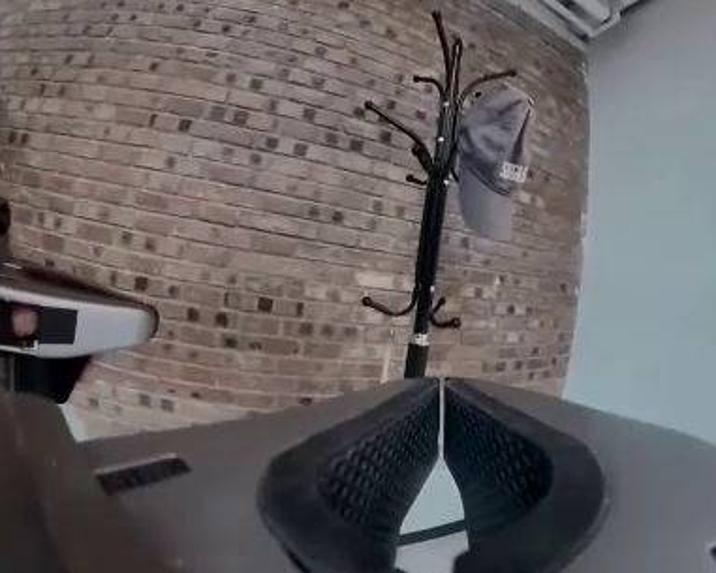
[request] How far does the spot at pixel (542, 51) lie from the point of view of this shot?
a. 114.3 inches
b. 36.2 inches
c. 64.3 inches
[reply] b
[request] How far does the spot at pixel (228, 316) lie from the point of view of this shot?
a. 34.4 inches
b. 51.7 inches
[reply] a
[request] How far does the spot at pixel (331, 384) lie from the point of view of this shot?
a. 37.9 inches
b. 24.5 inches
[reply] a
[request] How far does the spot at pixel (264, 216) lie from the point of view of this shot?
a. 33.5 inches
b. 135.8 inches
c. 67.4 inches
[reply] a
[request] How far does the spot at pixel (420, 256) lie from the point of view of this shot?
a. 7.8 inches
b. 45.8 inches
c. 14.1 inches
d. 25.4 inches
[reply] d
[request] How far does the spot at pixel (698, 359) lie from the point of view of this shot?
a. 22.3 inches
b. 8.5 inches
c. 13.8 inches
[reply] a
